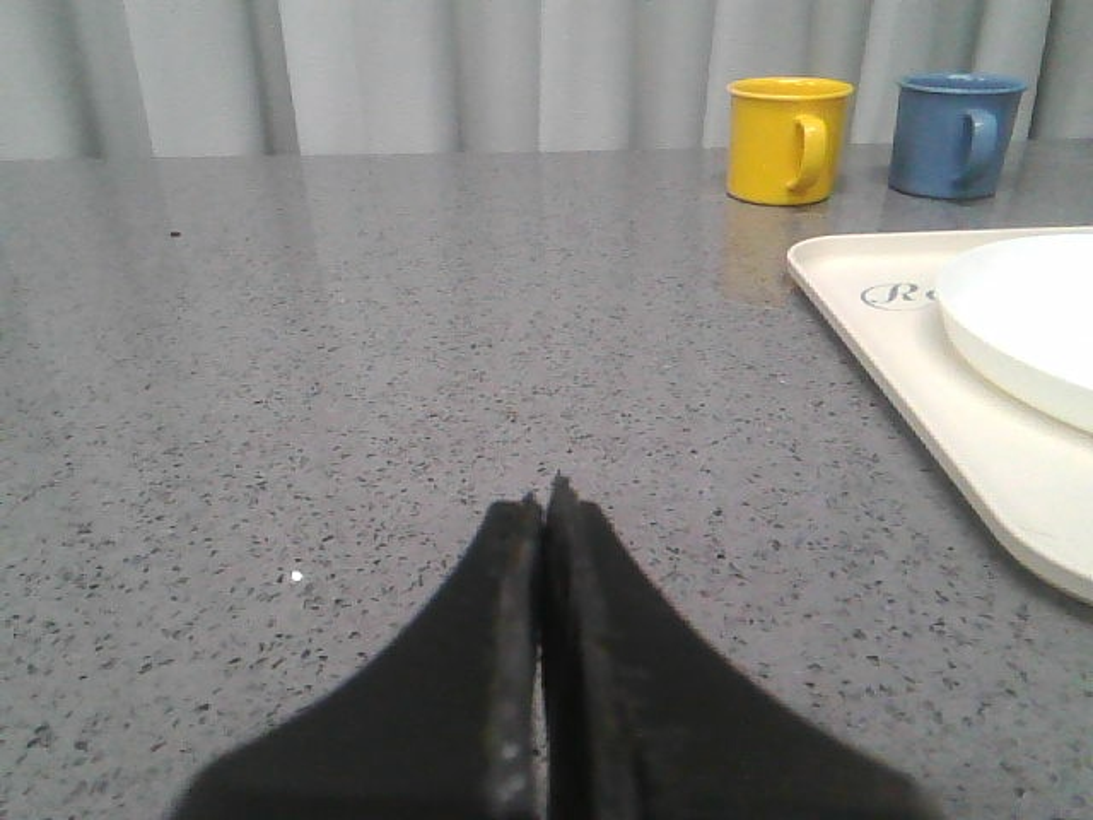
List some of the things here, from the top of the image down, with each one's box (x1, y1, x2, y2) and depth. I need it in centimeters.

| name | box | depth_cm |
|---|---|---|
| blue mug | [888, 73, 1026, 200] | 52.4 |
| yellow mug | [726, 77, 854, 205] | 51.7 |
| beige tray | [787, 227, 1093, 603] | 25.9 |
| white plate | [934, 234, 1093, 432] | 37.0 |

